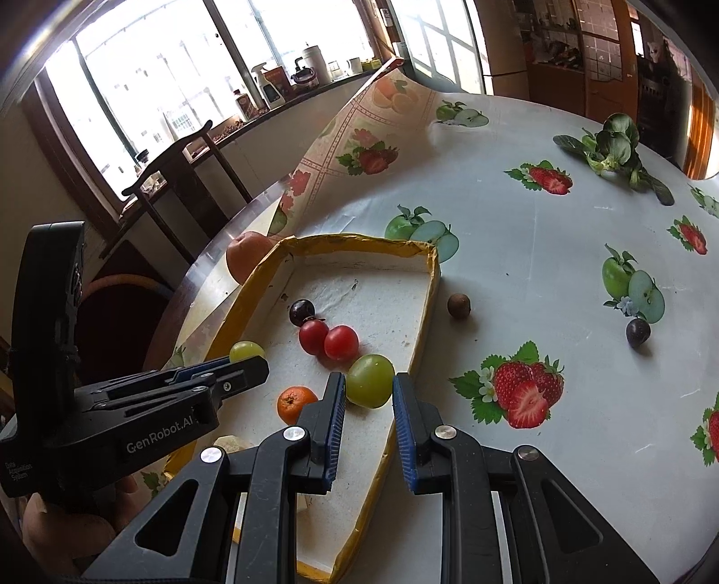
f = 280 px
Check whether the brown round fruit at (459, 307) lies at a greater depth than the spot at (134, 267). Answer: nope
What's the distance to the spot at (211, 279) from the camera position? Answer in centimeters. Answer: 46.8 cm
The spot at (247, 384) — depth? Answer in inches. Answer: 6.0 in
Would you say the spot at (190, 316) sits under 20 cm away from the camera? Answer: nope
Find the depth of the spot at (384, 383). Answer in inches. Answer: 4.9 in
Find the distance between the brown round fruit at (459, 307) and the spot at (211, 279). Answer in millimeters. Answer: 450 mm
